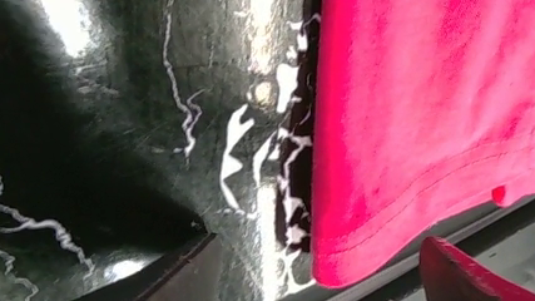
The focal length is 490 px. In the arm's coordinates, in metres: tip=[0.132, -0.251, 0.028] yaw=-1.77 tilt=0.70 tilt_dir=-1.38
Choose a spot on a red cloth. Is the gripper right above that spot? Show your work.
Red cloth: pixel (489, 4)
Going straight down, the gripper lands at: (276, 214)
Offset right in the picture ≈ 0.079 m
Offset up in the picture ≈ 0.058 m
Picture right, in the arm's axes = (cos(yaw), sin(yaw)) = (cos(-1.77), sin(-1.77)) = (-0.198, -0.980)
Picture up, in the arm's axes = (-sin(yaw), cos(yaw)) = (0.980, -0.198)
Move = offset right × picture right + offset up × picture up = 0.079 × (-0.198, -0.980) + 0.058 × (0.980, -0.198) = (0.041, -0.089) m
New position = tip + move = (0.132, -0.251) + (0.041, -0.089) = (0.173, -0.340) m
Length of the move = √(0.041² + (-0.089)²) = 0.098 m
Lined up (within 0.02 m)? 0.098 ≥ 0.02, so no
